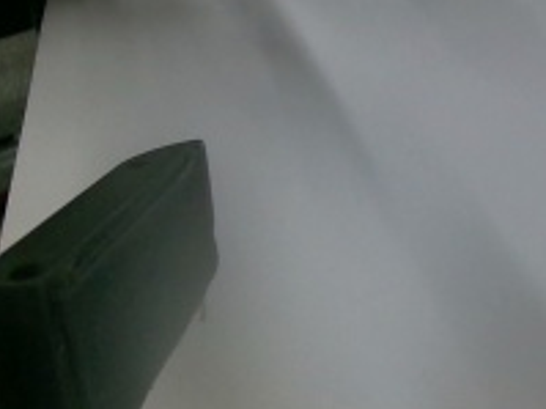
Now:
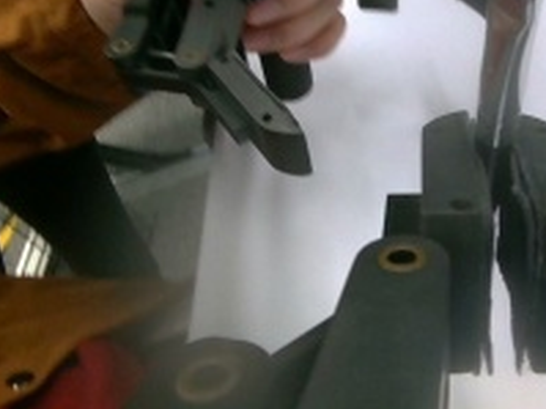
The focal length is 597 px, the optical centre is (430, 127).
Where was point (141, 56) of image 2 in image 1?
moved
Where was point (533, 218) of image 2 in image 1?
on the gripper
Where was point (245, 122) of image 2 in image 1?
moved
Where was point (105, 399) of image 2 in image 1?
out of view
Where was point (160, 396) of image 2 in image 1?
on the gripper
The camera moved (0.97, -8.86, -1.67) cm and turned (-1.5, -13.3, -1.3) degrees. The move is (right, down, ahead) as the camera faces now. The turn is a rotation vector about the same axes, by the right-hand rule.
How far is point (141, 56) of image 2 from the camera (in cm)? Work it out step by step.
In image 1: it moved, so can't triangulate
Estimated depth ≈ 18.0 cm
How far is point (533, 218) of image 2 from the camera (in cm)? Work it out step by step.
In image 1: it moves with the camera, so can't triangulate
Estimated depth ≈ 7.9 cm
